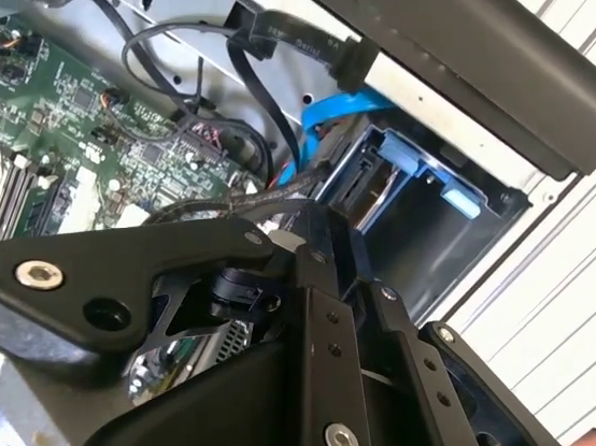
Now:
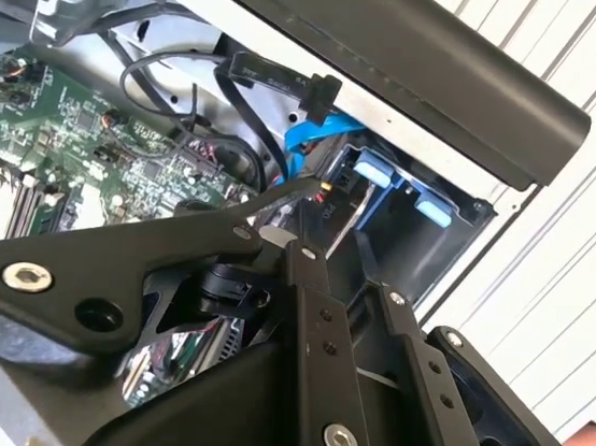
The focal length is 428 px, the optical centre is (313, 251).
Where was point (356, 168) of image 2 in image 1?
[380, 151]
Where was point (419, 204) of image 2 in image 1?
[445, 193]
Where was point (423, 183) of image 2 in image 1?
[451, 170]
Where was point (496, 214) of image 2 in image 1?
[530, 205]
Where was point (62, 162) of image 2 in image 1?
[57, 143]
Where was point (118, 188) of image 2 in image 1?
[116, 172]
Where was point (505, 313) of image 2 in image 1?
[513, 314]
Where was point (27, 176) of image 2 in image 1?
[19, 157]
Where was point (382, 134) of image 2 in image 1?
[412, 113]
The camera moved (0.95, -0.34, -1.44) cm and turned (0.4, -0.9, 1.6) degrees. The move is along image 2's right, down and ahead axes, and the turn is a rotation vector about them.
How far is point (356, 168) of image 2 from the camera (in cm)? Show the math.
Match in image 1: (380, 151)
Lens distortion: small
With the camera's turn undone = (380, 151) rotated by (-0.4, 0.9, -1.6) degrees = (384, 152)
Disparity in x = 384 - 356 = 28 px
Pixels from centre = 384 - 313 = 71 px
Depth = (focal length * move right - pixels from centre * move ahead) / disparity = (428 * 0.95 - 71 * (-1.44)) / 28 = (406.6 - (-102.24)) / 28 = 508.84 / 28 = 18.2 cm
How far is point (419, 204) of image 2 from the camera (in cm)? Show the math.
Match in image 1: (445, 193)
Lens distortion: small
With the camera's turn undone = (445, 193) rotated by (-0.4, 0.9, -1.6) degrees = (451, 192)
Disparity in x = 451 - 419 = 32 px
Pixels from centre = 451 - 313 = 138 px
Depth = (focal length * move right - pixels from centre * move ahead) / disparity = (428 * 0.95 - 138 * (-1.44)) / 32 = (406.6 - (-198.72)) / 32 = 605.32 / 32 = 18.9 cm
